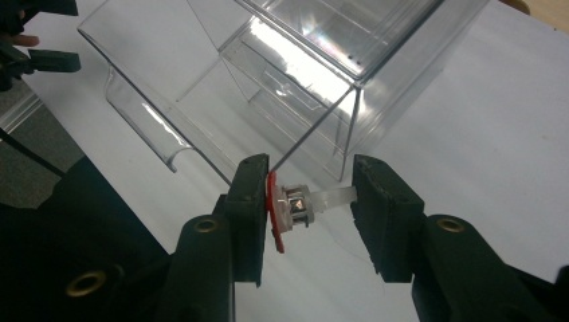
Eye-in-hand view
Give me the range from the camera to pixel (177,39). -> 0.423 metres
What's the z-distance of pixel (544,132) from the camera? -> 0.306 metres
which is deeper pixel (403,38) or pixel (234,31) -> pixel (234,31)
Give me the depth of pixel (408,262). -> 0.078 metres
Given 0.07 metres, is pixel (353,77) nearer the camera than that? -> no
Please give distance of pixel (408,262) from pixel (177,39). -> 0.443 metres
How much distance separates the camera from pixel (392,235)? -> 0.076 metres
